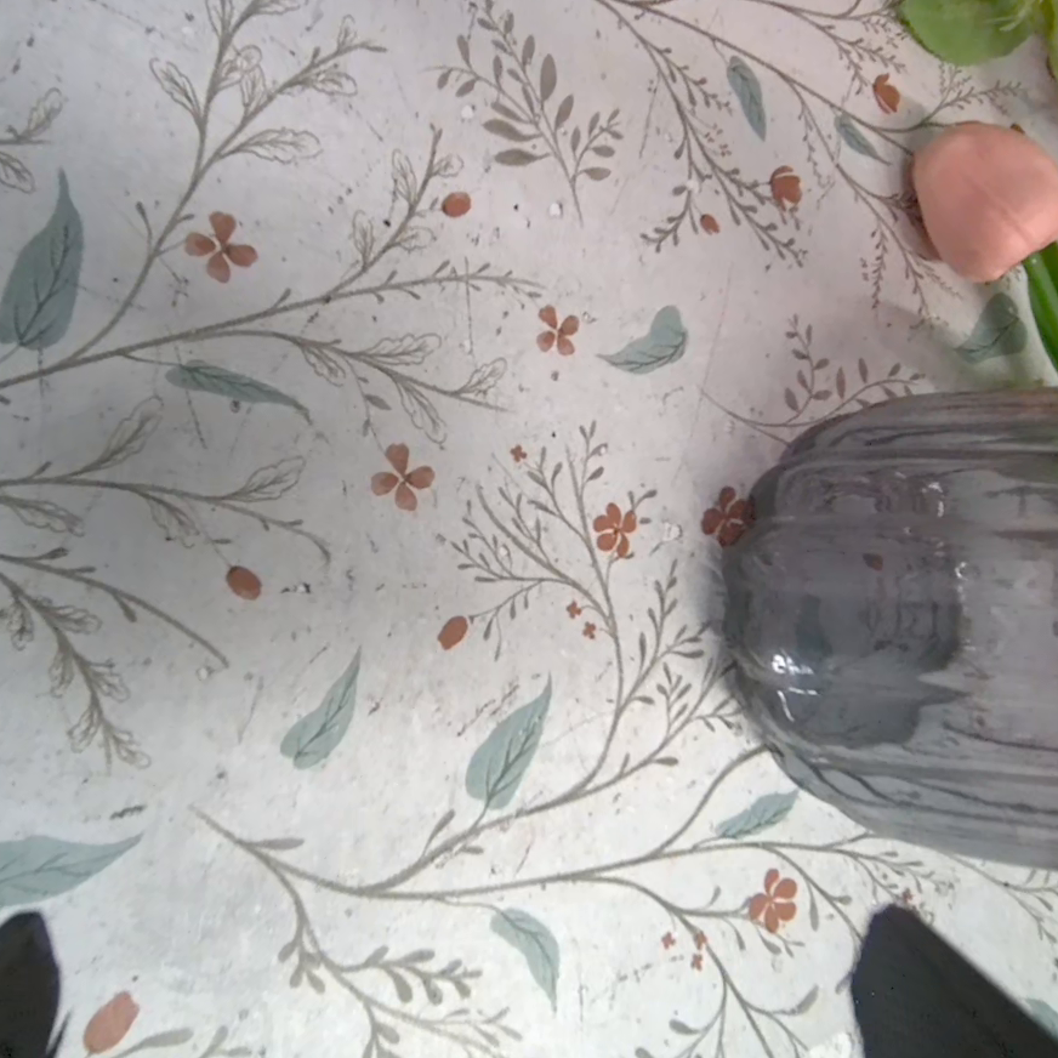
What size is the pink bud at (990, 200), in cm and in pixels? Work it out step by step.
Real span ≈ 4.1 cm
Endpoints: (943, 132), (1028, 255)
Span in the image = √((1028 − 943)² + (255 − 132)²) = 150 px
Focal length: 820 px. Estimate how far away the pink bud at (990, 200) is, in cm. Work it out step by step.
Distance = focal length × real span ÷ span in the image = 820 × 4.1 ÷ 150 = 22.4 cm
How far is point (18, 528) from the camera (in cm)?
16.2
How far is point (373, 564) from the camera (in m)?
0.19
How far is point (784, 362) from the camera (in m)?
0.23
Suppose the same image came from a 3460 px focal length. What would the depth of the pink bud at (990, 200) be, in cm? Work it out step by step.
Distance = focal length × real span ÷ span in the image = 3460 × 4.1 ÷ 150 = 94.6 cm
